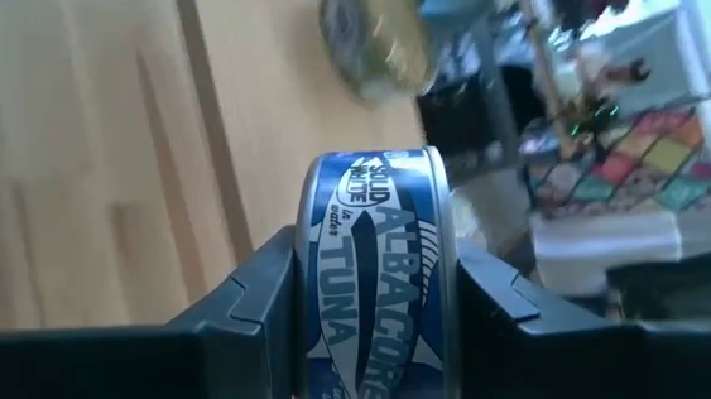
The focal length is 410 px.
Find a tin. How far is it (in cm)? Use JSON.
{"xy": [375, 230], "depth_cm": 8.0}
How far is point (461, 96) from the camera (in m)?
2.886
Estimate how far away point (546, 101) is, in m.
2.973
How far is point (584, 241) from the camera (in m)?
3.922
